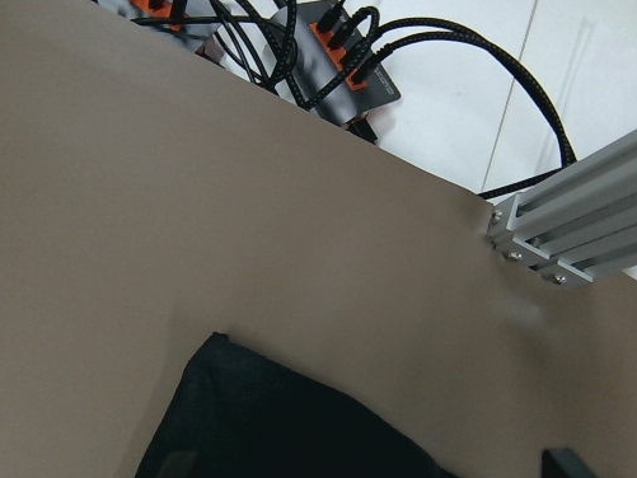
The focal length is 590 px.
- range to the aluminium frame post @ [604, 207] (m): 0.288
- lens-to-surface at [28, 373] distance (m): 0.272
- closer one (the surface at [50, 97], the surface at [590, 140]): surface at [50, 97]
